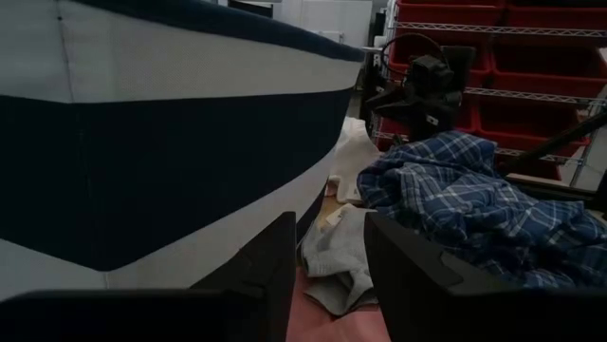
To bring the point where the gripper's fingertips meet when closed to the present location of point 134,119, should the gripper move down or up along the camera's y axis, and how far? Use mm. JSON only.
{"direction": "up", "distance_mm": 37}

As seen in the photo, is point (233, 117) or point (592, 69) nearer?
point (233, 117)

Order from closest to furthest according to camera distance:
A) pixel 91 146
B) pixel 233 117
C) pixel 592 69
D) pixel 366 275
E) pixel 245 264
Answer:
1. pixel 245 264
2. pixel 91 146
3. pixel 233 117
4. pixel 366 275
5. pixel 592 69

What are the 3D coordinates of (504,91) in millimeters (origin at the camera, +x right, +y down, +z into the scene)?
(1284, -533, 1972)

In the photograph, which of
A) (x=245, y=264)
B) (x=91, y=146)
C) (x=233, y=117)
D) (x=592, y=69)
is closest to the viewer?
(x=245, y=264)

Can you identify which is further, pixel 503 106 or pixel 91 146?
pixel 503 106

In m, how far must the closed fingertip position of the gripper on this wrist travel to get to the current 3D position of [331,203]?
0.45

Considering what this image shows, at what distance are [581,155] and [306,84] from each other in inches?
95.41

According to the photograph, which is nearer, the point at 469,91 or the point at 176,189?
the point at 176,189

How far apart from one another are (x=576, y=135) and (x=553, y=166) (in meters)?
1.70

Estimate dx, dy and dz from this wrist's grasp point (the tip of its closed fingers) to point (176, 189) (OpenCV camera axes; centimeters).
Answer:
(-6.5, -1.3, 2.0)

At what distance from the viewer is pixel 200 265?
158 mm

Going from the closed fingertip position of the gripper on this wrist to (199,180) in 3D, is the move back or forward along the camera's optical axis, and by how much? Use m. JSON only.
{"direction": "forward", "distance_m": 0.027}

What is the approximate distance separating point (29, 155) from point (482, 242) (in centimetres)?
37.1

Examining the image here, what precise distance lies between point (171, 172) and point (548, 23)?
2.40 m

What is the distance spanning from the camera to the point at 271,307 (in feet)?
0.20

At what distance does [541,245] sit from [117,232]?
0.39 m

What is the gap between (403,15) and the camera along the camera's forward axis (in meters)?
2.01

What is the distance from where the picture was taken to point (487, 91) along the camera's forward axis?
6.547 feet

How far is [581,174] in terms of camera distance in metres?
1.91

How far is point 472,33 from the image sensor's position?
1948 mm

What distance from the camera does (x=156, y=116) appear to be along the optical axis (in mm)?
106

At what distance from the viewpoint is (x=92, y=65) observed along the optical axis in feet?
0.28

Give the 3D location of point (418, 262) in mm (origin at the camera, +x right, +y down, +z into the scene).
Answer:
(26, 20, 70)

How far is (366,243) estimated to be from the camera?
0.11 meters

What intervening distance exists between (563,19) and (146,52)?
7.967ft

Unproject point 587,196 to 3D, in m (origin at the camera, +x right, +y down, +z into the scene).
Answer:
(0.598, 0.047, 0.645)
